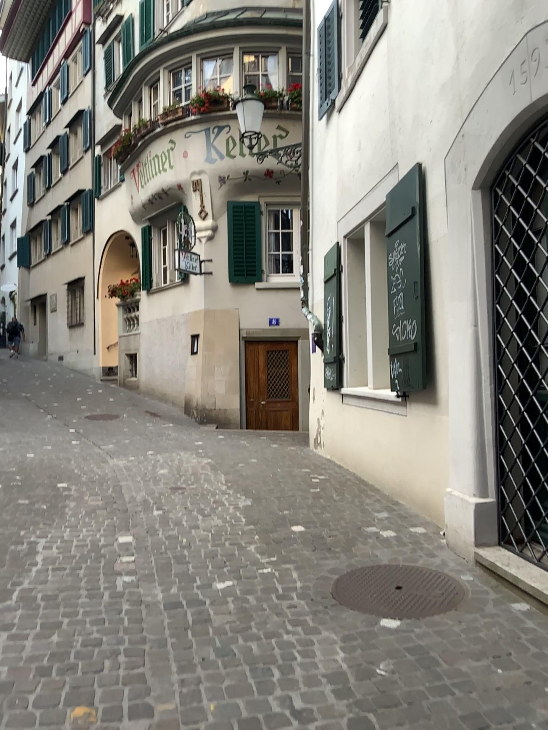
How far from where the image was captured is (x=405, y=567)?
3.58m

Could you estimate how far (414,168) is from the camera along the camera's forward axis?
4.56m

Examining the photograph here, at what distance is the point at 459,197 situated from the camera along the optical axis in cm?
381

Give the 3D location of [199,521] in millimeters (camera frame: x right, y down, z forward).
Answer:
(-544, 1228, 4516)

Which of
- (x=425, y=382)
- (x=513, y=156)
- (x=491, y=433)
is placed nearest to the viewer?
(x=513, y=156)

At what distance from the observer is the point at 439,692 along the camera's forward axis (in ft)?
7.48

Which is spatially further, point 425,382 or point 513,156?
point 425,382

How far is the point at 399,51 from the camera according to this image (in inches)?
190

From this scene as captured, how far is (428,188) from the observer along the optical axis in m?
4.28

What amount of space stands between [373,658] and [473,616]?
66 centimetres

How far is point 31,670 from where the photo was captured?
2.44 metres

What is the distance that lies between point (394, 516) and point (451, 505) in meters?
0.81

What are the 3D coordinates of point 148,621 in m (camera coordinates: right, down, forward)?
(-0.60, 1.27, 2.91)

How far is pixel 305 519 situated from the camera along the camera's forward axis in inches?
180

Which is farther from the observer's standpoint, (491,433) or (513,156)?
(491,433)

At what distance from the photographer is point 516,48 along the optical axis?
3084mm

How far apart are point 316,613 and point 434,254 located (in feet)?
8.24

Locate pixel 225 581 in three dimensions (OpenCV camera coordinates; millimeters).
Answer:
(-265, 1261, 3402)

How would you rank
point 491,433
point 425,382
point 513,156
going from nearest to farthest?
point 513,156 < point 491,433 < point 425,382

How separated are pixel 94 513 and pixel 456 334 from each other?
9.89ft

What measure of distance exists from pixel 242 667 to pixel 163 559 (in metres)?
1.38

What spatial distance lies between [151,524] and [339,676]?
7.62 feet
